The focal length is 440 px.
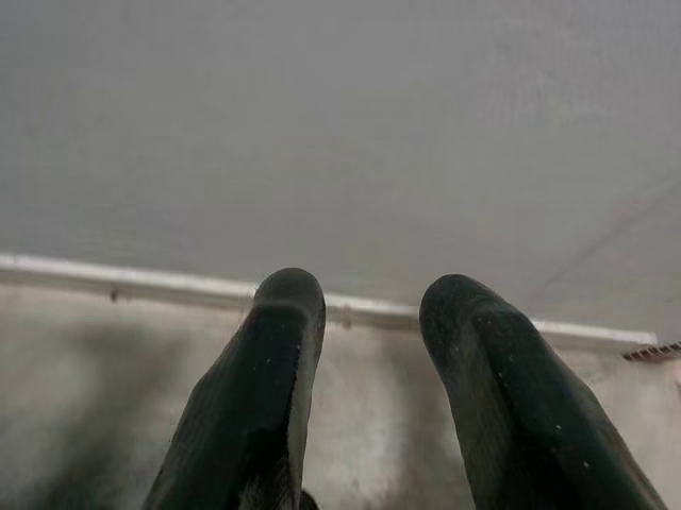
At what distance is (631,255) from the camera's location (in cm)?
46.5

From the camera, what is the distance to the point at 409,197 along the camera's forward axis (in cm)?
39.1

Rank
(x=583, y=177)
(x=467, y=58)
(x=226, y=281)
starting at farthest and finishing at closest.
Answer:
(x=226, y=281) > (x=583, y=177) > (x=467, y=58)

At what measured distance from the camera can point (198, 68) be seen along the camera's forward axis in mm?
275

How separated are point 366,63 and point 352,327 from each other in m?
0.537

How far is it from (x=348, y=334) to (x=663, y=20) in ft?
1.952

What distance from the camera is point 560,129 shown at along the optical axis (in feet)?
0.985

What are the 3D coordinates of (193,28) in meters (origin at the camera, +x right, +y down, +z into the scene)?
(-0.086, -0.130, 0.248)

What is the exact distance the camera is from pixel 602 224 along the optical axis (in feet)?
1.347

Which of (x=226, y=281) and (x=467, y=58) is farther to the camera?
(x=226, y=281)

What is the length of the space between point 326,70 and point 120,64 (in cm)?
13.2

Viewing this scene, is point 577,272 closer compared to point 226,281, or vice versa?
point 577,272

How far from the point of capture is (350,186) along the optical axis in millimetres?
384

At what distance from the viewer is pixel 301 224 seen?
457 millimetres

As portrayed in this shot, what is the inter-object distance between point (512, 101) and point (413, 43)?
81mm

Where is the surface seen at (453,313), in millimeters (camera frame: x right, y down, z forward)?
(23, 12, 89)

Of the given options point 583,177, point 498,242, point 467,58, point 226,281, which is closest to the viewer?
point 467,58

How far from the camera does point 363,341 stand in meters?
0.736

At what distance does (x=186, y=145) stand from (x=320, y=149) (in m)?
0.109

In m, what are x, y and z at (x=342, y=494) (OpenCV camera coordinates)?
(-0.001, 0.358, 0.643)

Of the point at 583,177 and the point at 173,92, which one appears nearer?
the point at 173,92

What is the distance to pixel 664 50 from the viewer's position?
0.240 meters

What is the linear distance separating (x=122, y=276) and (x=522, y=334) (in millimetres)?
672
